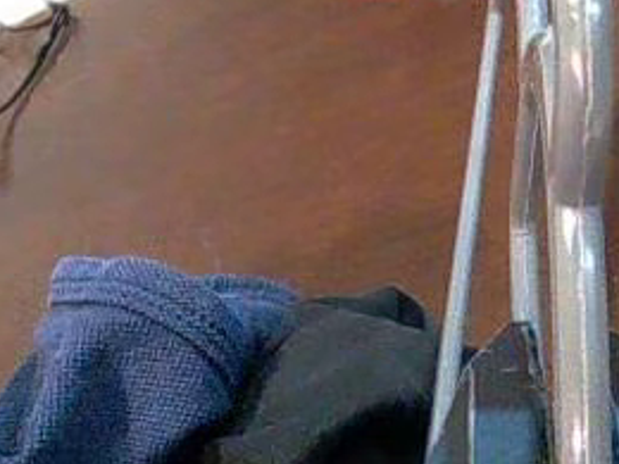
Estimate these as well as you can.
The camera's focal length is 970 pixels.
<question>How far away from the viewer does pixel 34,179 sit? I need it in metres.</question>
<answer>The camera is 0.577 metres from pixel 34,179.</answer>
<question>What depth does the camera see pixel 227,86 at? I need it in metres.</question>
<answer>0.507 metres or so.</answer>
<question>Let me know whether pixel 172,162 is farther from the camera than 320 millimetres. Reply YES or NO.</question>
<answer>YES.</answer>
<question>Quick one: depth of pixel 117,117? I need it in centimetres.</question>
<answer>Pixel 117,117 sits about 56.7 centimetres away.</answer>
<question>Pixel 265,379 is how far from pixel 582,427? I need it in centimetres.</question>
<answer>Looks like 14.4 centimetres.</answer>
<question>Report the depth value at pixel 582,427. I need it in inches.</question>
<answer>Close to 2.9 inches.</answer>
